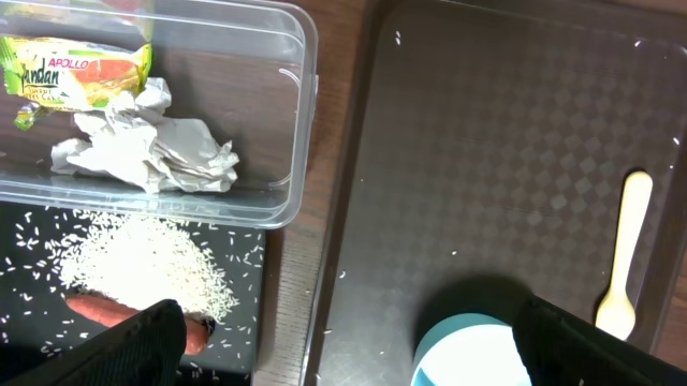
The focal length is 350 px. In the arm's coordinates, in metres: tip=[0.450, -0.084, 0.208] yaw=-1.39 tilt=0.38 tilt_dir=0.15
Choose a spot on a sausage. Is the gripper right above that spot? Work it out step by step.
Sausage: pixel (93, 307)
Where the gripper would land: (341, 213)
Error right in the picture: about -0.222 m
Error up in the picture: about -0.086 m
Picture right, in the arm's axes = (cos(yaw), sin(yaw)) = (cos(-1.39), sin(-1.39)) = (0.180, -0.984)
Picture up, in the arm's axes = (-sin(yaw), cos(yaw)) = (0.984, 0.180)
Move = error right * picture right + error up * picture up = -0.222 * (0.180, -0.984) + (-0.086) * (0.984, 0.180) = (-0.125, 0.203) m
New position = tip + move = (0.450, -0.084) + (-0.125, 0.203) = (0.325, 0.119) m
Length of the move = sqrt((-0.125)^2 + 0.203^2) = 0.238 m
Lined up (within 0.02 m)? 0.238 >= 0.02, so no
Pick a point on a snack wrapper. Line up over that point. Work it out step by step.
Snack wrapper: pixel (70, 74)
Where the gripper would land: (341, 213)
Error right in the picture: about -0.219 m
Error up in the picture: about 0.113 m
Picture right, in the arm's axes = (cos(yaw), sin(yaw)) = (cos(-1.39), sin(-1.39)) = (0.180, -0.984)
Picture up, in the arm's axes = (-sin(yaw), cos(yaw)) = (0.984, 0.180)
Move = error right * picture right + error up * picture up = -0.219 * (0.180, -0.984) + 0.113 * (0.984, 0.180) = (0.072, 0.236) m
New position = tip + move = (0.450, -0.084) + (0.072, 0.236) = (0.522, 0.152) m
Length of the move = sqrt(0.072^2 + 0.236^2) = 0.247 m
Lined up before the move (within 0.02 m)? 0.247 >= 0.02, so no
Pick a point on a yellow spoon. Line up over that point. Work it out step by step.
Yellow spoon: pixel (614, 314)
Where the gripper would land: (341, 213)
Error right in the picture: about 0.243 m
Error up in the picture: about -0.088 m
Picture right, in the arm's axes = (cos(yaw), sin(yaw)) = (cos(-1.39), sin(-1.39)) = (0.180, -0.984)
Picture up, in the arm's axes = (-sin(yaw), cos(yaw)) = (0.984, 0.180)
Move = error right * picture right + error up * picture up = 0.243 * (0.180, -0.984) + (-0.088) * (0.984, 0.180) = (-0.043, -0.255) m
New position = tip + move = (0.450, -0.084) + (-0.043, -0.255) = (0.407, -0.339) m
Length of the move = sqrt((-0.043)^2 + (-0.255)^2) = 0.259 m
Lined up before the move (within 0.02 m)? 0.259 >= 0.02, so no
